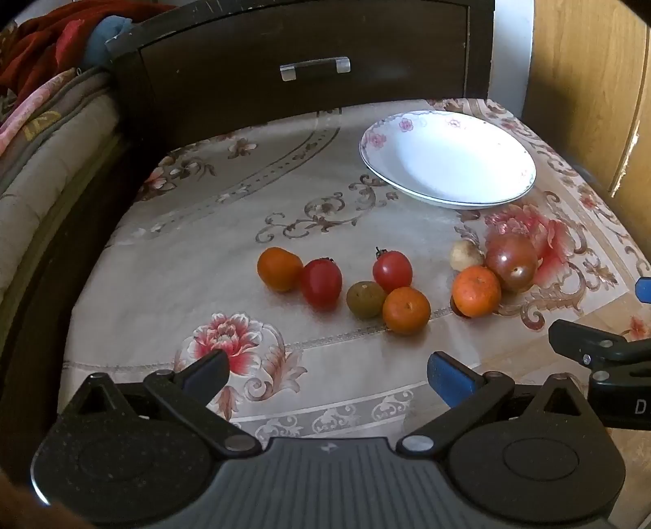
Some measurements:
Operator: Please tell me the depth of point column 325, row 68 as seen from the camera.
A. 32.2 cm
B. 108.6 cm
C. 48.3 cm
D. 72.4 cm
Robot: A. 32.2 cm
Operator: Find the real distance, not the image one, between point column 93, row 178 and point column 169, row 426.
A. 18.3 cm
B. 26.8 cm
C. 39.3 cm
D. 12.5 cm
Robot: C. 39.3 cm
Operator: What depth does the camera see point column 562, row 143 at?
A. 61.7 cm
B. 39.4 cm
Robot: A. 61.7 cm
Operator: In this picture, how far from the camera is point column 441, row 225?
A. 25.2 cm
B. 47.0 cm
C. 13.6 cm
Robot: A. 25.2 cm
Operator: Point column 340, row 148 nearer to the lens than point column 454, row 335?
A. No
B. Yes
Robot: A. No
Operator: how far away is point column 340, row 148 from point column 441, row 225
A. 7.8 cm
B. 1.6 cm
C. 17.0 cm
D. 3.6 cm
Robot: C. 17.0 cm
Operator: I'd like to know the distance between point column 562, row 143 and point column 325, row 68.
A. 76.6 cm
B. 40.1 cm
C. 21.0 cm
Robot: A. 76.6 cm
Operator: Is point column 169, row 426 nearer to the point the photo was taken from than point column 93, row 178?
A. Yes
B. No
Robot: A. Yes
